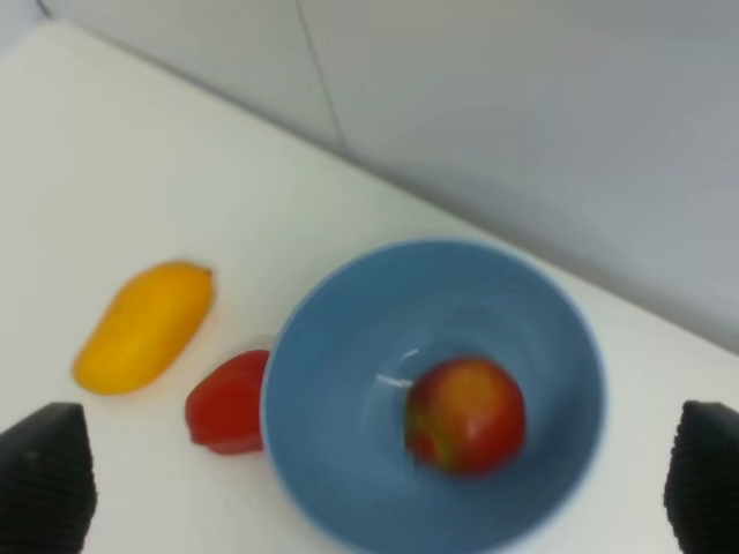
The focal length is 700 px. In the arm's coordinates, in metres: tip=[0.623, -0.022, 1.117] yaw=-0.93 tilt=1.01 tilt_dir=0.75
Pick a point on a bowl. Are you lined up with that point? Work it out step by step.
Bowl: pixel (336, 347)
Spot straight below the gripper: below the image
Gap right in the image ≈ -0.067 m
Gap up in the image ≈ 0.187 m
Image right, in the arm's axes = (cos(yaw), sin(yaw)) = (cos(-0.93), sin(-0.93)) = (0.598, -0.802)
Image up, in the arm's axes = (-sin(yaw), cos(yaw)) = (0.802, 0.598)
Move = gap right × image right + gap up × image up = -0.067 × (0.598, -0.802) + 0.187 × (0.802, 0.598) = (0.110, 0.166) m
New position = tip + move = (0.623, -0.022) + (0.110, 0.166) = (0.733, 0.144) m
Distance to move = √(0.110² + 0.166²) = 0.199 m
Lined up (within 0.02 m)? 0.199 ≥ 0.02, so no
